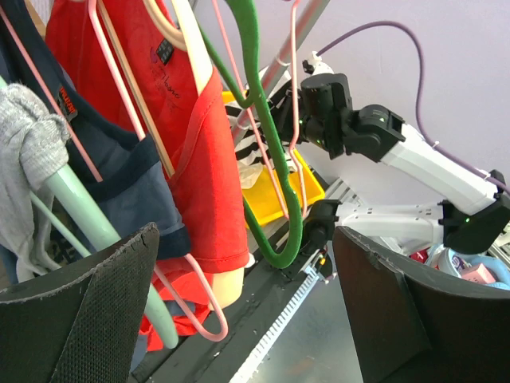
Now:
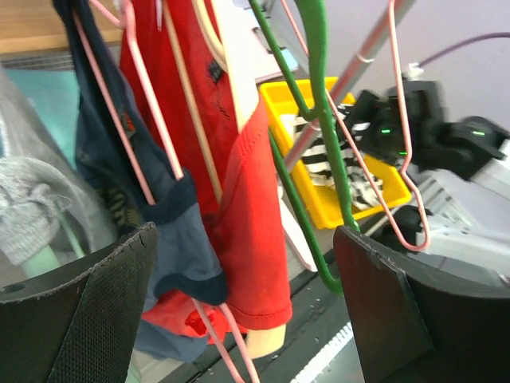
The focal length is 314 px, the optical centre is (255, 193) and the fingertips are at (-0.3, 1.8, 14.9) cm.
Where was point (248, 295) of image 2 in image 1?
[212, 241]
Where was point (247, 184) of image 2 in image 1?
[208, 138]
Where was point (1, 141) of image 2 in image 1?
out of view
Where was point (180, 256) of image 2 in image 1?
[140, 219]
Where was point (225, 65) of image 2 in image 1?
[181, 41]
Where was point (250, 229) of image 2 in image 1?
[212, 177]
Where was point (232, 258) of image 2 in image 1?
[194, 212]
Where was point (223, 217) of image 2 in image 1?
[181, 178]
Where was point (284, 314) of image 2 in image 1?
[243, 257]
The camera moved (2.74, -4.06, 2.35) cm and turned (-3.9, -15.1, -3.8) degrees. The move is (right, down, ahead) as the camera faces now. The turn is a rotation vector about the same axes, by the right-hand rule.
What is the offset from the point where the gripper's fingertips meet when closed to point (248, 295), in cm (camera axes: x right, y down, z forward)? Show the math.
Same point in image 1: (212, 241)
Lens distortion: small
Without the rotation = (212, 241) rotated by (3.9, 15.1, 3.8) degrees = (293, 219)
Shift in y = 219 - 295 = -76 px
Pixels from centre = 219 - 193 = 26 px
Depth = (focal length · move down - pixels from centre · move ahead) / shift = (314 · (-4.06) - 26 · 2.35) / (-76) = (-1274.84 - 61.1) / (-76) = -1335.94 / (-76) = 17.6 cm
Right of the camera = (x - centre x) · depth / focal length = (248 - 255) · 17.6 / 314 = -0.4 cm
Down from the camera = (y - centre y) · depth / focal length = (295 - 193) · 17.6 / 314 = 5.7 cm
From the fingertips = (right, down, depth) - fingertips = (-0.4, 5.7, 17.6) - (-0.3, 1.8, 14.9) = (-0.1, 3.9, 2.7) cm
Between the fingers? no
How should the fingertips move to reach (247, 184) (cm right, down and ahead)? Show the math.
Same point in image 1: (208, 138)
Lens distortion: small
Without the rotation = (208, 138) rotated by (3.9, 15.1, 3.8) degrees = (296, 115)
Shift in y = 115 - 184 = -69 px
Pixels from centre = 115 - 193 = -78 px
Depth = (focal length · move down - pixels from centre · move ahead) / shift = (314 · (-4.06) - (-78) · 2.35) / (-69) = (-1274.84 - (-183.3)) / (-69) = -1091.54 / (-69) = 15.8 cm
Right of the camera = (x - centre x) · depth / focal length = (247 - 255) · 15.8 / 314 = -0.4 cm
Down from the camera = (y - centre y) · depth / focal length = (184 - 193) · 15.8 / 314 = -0.5 cm
From the fingertips = (right, down, depth) - fingertips = (-0.4, -0.5, 15.8) - (-0.3, 1.8, 14.9) = (-0.1, -2.3, 0.9) cm
Between the fingers? no
